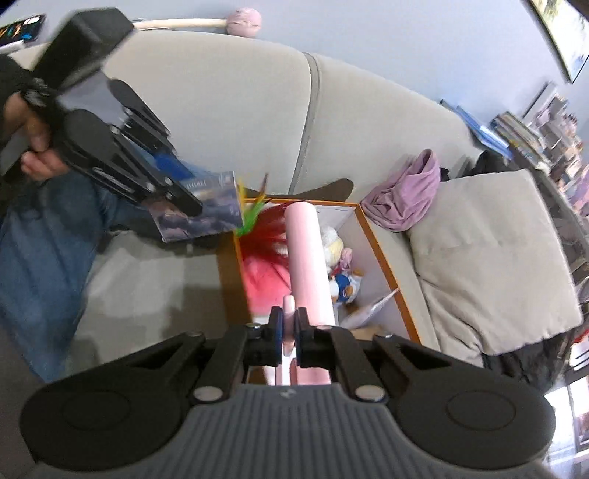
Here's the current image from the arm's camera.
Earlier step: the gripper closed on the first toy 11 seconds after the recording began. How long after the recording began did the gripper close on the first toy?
It closed on the first toy 11 seconds after the recording began.
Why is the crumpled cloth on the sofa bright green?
The crumpled cloth on the sofa isn't green; it's a dusty pinkish purple.
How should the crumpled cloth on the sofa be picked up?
Pinch a raised fold and lift.
Estimate how far the spot located at column 147, row 287 lies from the spot located at column 201, row 212 in the physical scene. Use m. A rough figure will do. Leave out the unit.
0.20
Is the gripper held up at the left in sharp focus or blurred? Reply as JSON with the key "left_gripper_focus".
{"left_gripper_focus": "blurred"}
